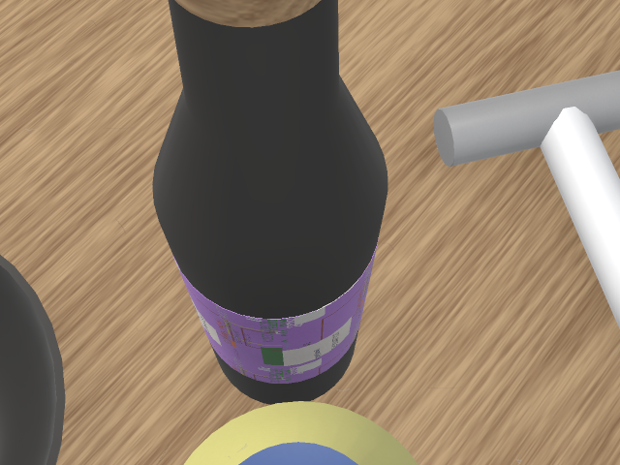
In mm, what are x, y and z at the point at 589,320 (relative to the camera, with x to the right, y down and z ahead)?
(119, 37, 319)

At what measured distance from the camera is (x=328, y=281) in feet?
0.605

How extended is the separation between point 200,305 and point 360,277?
4.9 cm

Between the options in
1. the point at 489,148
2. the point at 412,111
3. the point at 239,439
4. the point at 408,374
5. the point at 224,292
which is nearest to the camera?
the point at 239,439

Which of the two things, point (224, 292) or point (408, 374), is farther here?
point (408, 374)

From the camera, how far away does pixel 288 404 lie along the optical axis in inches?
7.02

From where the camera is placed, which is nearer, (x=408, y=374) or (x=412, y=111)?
(x=408, y=374)

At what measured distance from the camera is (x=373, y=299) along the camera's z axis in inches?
12.70

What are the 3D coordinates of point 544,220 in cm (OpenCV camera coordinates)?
(10.7, -0.5, 33.9)

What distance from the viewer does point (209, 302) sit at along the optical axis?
0.666 ft

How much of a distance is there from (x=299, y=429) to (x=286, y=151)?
6.0 cm

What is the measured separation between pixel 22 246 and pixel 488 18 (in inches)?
10.04

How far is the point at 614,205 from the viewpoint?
1.028 ft

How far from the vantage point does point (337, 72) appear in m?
0.145

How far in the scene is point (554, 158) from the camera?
0.333 metres

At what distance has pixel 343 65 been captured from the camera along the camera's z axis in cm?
37.4

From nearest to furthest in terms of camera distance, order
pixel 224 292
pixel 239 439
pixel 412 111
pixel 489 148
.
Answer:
1. pixel 239 439
2. pixel 224 292
3. pixel 489 148
4. pixel 412 111

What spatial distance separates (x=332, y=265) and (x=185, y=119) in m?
0.050

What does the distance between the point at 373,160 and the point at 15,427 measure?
19.5 centimetres

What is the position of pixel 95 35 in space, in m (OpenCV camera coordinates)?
(-0.109, -0.101, 0.381)

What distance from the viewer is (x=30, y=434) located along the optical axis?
0.283 m
